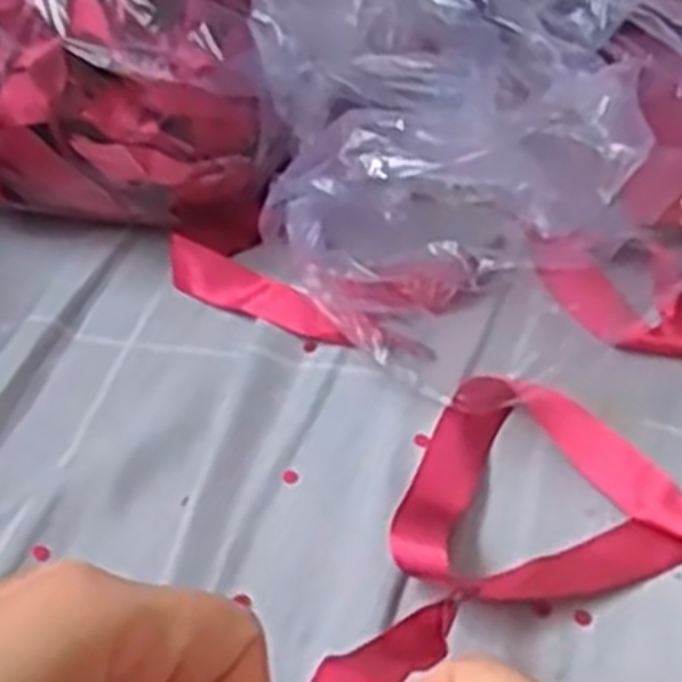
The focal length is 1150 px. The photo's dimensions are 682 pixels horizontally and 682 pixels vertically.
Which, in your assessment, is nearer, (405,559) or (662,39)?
(405,559)

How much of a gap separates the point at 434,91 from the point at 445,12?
0.028m

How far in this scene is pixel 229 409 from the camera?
15.99 inches

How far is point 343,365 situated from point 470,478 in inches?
2.76

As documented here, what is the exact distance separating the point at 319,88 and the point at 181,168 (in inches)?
2.45

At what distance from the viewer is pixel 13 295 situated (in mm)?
459

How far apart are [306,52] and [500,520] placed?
19.1 centimetres

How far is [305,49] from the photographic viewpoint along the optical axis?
17.14 inches

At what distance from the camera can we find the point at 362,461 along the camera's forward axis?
0.387 m

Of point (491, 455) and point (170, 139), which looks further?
point (170, 139)

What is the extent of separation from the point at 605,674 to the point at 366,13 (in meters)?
0.258

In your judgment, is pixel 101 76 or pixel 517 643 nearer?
pixel 517 643

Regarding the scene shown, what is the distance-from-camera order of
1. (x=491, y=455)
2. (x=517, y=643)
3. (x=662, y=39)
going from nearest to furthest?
(x=517, y=643), (x=491, y=455), (x=662, y=39)

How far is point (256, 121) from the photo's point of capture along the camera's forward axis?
0.451 metres

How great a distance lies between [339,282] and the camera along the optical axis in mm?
395

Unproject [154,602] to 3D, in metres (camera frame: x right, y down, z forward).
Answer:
(-0.036, 0.050, 0.219)

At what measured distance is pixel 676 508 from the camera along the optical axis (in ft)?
1.193

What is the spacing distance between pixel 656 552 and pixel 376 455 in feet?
0.307

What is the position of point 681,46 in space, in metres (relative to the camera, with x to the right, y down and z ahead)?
(0.124, -0.107, 0.420)

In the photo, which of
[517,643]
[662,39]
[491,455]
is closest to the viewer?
[517,643]

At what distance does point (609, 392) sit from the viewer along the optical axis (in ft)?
1.338

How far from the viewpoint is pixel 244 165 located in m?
0.450

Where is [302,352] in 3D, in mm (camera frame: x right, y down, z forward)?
(-15, 4, 429)
